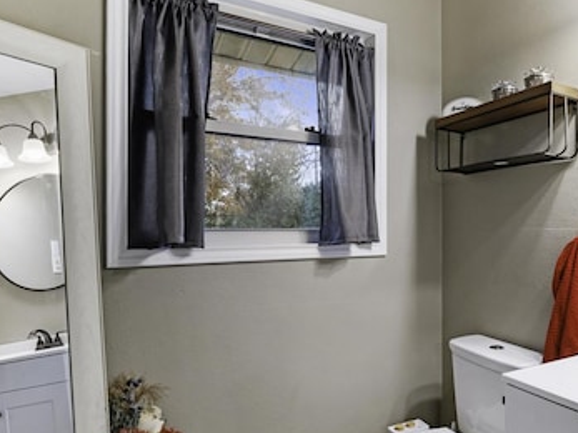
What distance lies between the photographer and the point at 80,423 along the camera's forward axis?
1.39m

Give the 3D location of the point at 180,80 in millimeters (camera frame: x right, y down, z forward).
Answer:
(-344, -474, 1580)

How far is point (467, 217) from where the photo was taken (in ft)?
5.84

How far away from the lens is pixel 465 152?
1839 mm

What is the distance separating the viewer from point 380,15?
1862 mm

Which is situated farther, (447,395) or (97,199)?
(447,395)

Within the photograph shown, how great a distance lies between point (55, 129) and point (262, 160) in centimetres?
70

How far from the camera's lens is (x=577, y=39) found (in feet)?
4.14

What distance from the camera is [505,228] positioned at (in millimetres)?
1560

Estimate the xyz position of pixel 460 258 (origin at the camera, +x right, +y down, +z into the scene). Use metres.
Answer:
(0.83, 0.20, 1.82)

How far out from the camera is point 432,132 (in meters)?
1.94

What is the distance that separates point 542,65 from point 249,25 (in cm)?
119

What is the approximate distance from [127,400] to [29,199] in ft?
2.28

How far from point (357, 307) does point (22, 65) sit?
1.40 meters

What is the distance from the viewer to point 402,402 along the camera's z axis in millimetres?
1874

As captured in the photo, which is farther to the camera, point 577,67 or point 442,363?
point 442,363

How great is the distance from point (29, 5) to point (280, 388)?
1.54 meters

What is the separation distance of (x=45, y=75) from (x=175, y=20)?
45cm

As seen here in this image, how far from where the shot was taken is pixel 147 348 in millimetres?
1574

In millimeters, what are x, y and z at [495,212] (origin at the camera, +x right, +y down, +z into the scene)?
(895, -17, 1615)

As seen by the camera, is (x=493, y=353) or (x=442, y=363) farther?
(x=442, y=363)
